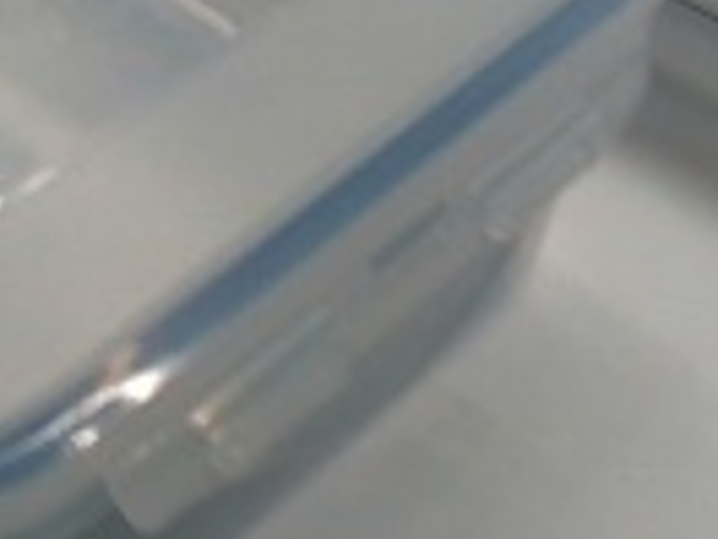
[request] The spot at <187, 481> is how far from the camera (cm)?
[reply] 12.1
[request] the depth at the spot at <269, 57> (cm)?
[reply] 13.9
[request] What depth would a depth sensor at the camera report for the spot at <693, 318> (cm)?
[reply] 20.4
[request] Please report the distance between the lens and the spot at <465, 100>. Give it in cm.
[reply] 13.7
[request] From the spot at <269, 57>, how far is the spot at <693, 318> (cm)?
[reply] 9.7
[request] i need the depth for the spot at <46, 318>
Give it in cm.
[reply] 11.6
